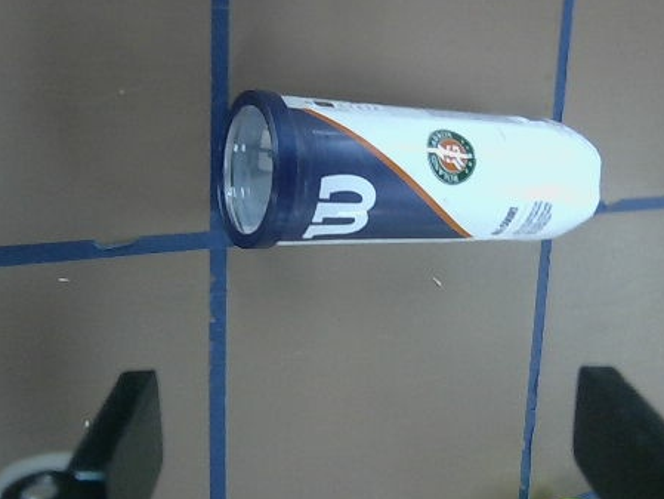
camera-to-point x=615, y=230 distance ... 0.52 meters.
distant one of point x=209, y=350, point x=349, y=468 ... Point x=349, y=468.
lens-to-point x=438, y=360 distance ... 0.47 meters.
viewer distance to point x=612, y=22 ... 0.48 meters.
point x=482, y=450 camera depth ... 0.50 meters.
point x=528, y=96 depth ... 0.46 meters.
